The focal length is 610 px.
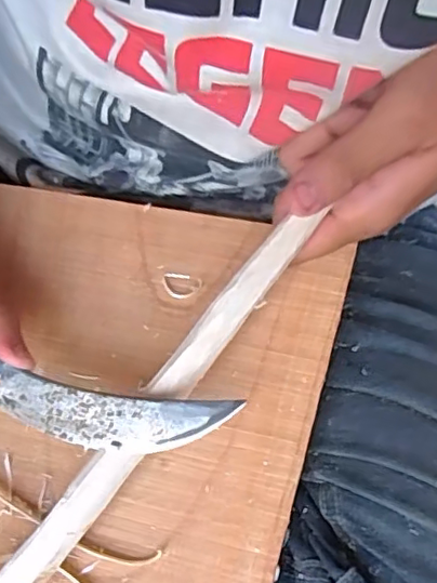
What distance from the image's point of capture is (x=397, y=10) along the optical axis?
0.857ft

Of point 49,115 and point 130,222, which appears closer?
point 130,222

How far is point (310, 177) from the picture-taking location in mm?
276

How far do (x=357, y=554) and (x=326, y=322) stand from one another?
10.8cm

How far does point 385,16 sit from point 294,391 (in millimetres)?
145

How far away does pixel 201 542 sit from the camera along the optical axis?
256 millimetres

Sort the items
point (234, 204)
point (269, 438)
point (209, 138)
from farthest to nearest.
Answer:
point (234, 204), point (209, 138), point (269, 438)

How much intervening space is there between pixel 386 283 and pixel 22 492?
0.775 feet

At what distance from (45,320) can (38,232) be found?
52 mm

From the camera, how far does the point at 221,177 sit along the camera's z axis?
340 millimetres

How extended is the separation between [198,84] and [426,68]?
0.093 meters

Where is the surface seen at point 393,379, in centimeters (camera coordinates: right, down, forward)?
(8.6, 4.6, 30.9)

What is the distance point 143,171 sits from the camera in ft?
1.139

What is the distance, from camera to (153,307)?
0.310 meters

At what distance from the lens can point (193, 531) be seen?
25.9 cm

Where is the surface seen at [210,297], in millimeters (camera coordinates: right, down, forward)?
(-4, 6, 309)

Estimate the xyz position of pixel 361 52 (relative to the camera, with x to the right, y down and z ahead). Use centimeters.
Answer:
(5.3, -8.5, 27.0)

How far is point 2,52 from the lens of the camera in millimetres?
382

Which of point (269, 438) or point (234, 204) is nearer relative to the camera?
point (269, 438)

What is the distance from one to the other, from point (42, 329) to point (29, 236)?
0.181 feet

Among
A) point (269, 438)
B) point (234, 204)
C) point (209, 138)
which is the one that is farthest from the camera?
point (234, 204)

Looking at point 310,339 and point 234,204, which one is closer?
point 310,339

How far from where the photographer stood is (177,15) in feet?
0.913
